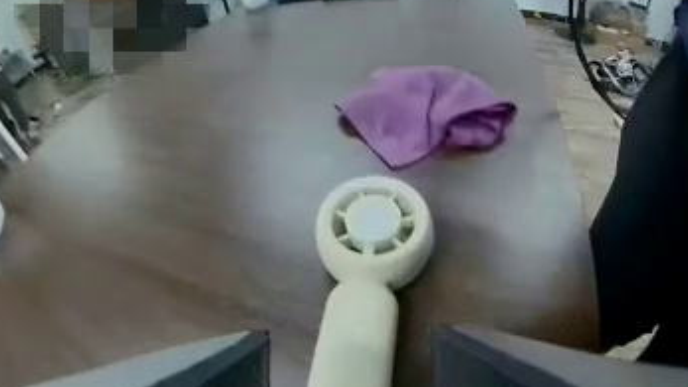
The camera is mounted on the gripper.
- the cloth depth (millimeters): 277
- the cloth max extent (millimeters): 149
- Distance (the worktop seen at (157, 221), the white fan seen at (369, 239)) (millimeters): 210
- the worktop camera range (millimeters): 255
